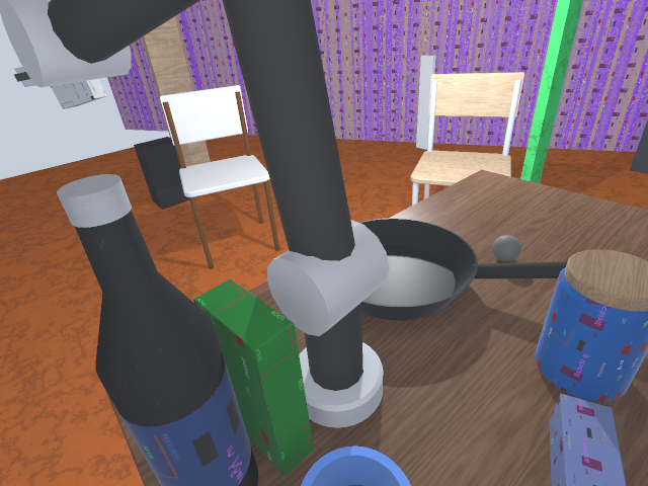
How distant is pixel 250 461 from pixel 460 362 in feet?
0.856

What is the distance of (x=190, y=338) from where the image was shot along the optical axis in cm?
23.8

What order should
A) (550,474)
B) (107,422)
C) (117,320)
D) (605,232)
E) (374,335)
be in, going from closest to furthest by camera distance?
(117,320) → (550,474) → (374,335) → (605,232) → (107,422)

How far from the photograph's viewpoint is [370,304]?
487 mm

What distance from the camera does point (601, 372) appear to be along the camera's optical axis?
0.368 m

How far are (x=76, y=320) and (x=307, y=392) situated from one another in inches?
71.83

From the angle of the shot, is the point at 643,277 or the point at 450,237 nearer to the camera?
the point at 643,277

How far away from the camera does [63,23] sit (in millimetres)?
326

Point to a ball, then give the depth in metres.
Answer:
(506,248), 0.591 metres

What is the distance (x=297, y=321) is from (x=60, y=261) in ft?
8.118

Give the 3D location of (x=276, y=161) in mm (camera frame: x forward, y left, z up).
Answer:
(281, 35, 61)

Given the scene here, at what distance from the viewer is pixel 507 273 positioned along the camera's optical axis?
51.9 cm

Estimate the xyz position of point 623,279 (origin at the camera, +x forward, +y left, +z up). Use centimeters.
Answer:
(34.6, -27.5, -3.4)

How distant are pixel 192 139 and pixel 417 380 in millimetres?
2001

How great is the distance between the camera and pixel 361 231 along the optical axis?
0.342 metres

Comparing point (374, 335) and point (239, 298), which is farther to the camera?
point (374, 335)

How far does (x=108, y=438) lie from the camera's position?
4.111 feet

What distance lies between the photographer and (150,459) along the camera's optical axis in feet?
0.881

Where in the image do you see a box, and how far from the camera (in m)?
(262, 372), 0.279 m

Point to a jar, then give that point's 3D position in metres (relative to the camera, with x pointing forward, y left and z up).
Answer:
(596,325), at (0.348, -0.252, -0.076)

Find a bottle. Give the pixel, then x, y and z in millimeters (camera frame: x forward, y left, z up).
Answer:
(158, 350), at (224, 99, -64)
